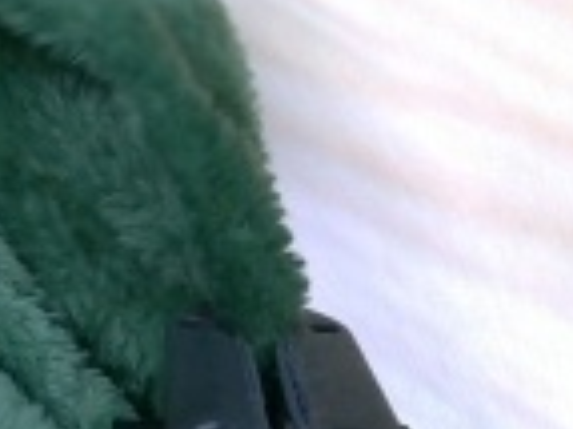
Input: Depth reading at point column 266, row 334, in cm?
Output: ~10.0cm.
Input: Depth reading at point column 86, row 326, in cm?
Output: ~10.7cm.
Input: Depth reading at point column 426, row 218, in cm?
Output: ~16.7cm.
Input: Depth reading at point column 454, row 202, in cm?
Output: ~16.9cm.
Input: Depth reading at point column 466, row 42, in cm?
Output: ~18.9cm.
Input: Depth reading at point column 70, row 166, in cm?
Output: ~10.7cm.
